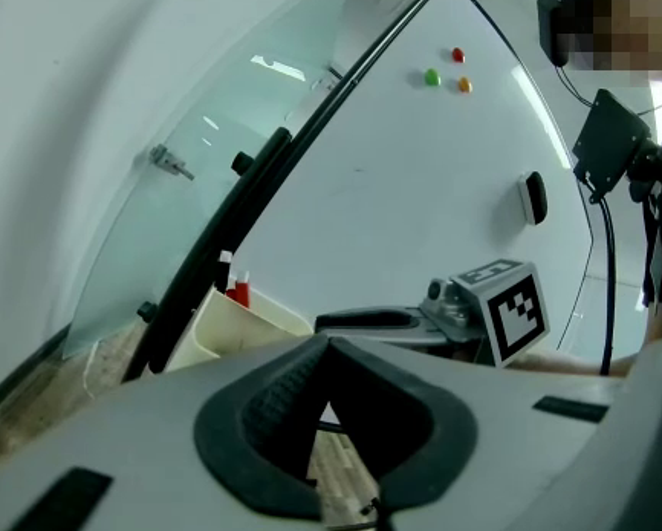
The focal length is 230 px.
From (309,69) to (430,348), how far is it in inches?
51.63

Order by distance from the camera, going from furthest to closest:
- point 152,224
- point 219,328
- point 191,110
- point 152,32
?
1. point 152,224
2. point 191,110
3. point 152,32
4. point 219,328

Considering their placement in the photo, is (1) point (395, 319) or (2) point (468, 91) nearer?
(1) point (395, 319)

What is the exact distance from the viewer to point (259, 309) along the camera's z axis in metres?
0.261

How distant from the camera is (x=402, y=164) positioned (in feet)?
0.901

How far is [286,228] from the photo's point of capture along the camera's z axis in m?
0.250

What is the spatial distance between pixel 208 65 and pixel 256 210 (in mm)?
747

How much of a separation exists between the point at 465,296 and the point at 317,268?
16.1 centimetres

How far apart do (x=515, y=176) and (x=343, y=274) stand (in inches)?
15.59

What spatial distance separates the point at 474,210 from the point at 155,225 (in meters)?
1.083

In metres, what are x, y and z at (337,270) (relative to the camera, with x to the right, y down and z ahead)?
(0.007, 0.006, 0.285)

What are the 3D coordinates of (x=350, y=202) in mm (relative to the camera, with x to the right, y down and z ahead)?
(24, -74, 266)

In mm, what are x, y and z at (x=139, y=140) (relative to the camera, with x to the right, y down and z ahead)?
(-576, -348, 499)

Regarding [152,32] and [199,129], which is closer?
[152,32]

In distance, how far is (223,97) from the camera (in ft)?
2.344

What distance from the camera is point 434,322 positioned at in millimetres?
199

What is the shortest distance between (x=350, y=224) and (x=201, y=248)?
0.169 m

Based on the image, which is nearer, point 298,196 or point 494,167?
point 298,196

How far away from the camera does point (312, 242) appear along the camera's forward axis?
26.5 centimetres

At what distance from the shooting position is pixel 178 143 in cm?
69.8

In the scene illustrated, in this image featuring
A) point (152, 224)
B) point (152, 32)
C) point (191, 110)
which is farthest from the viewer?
point (152, 224)

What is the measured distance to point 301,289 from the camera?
27.7 cm

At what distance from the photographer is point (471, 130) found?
298mm
